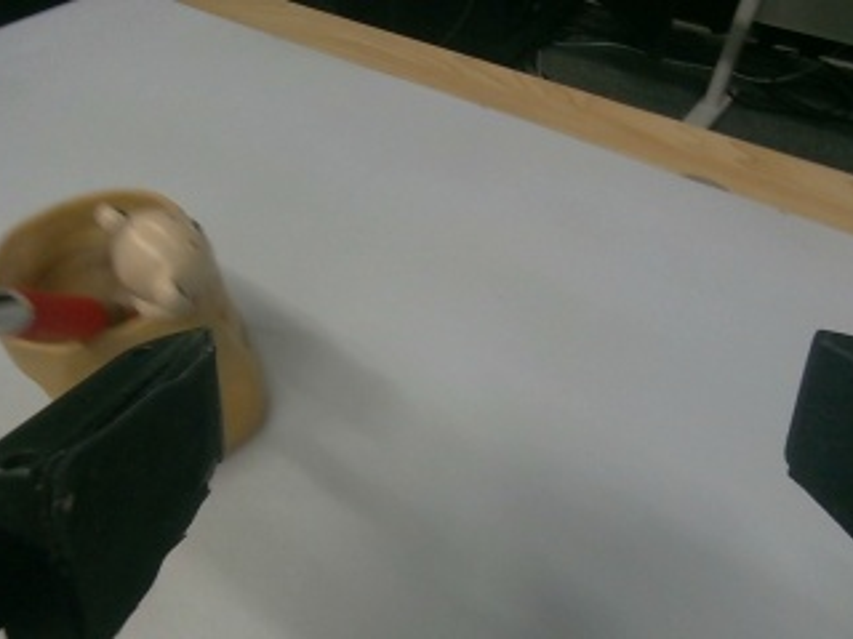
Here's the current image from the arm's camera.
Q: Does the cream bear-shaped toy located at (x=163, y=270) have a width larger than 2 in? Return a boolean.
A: False
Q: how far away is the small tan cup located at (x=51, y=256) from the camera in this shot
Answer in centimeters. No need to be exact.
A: 21 cm
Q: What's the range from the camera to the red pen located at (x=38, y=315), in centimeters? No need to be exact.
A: 14 cm
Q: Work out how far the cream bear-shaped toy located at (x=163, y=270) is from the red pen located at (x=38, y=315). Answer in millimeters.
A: 31 mm
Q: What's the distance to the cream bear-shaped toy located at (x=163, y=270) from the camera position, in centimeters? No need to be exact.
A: 16 cm
